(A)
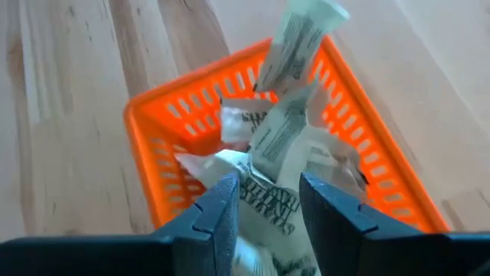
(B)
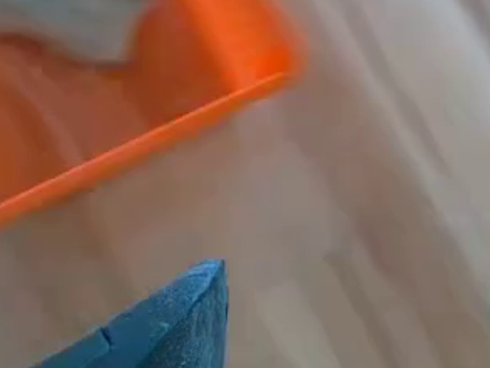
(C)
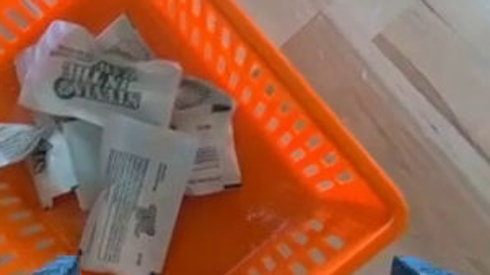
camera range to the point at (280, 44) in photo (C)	21.2 cm
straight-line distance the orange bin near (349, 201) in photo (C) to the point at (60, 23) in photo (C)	12.3 cm
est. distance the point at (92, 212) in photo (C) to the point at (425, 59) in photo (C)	13.9 cm
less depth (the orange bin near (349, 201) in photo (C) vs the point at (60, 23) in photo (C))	the orange bin near (349, 201) in photo (C)
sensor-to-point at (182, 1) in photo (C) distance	17.7 cm
